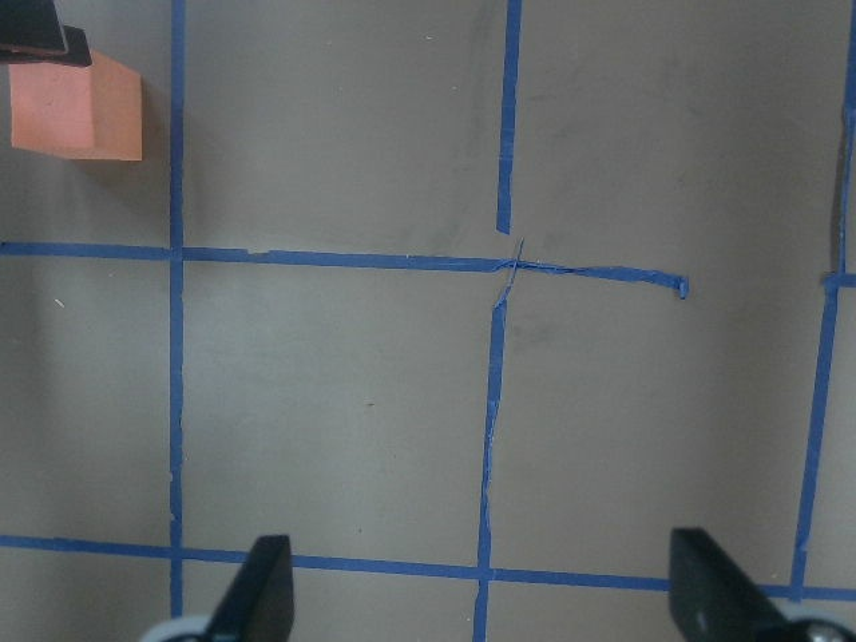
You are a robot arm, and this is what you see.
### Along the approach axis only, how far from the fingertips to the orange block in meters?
0.257

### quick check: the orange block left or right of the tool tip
left

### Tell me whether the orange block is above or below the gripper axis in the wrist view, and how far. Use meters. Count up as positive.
+0.168

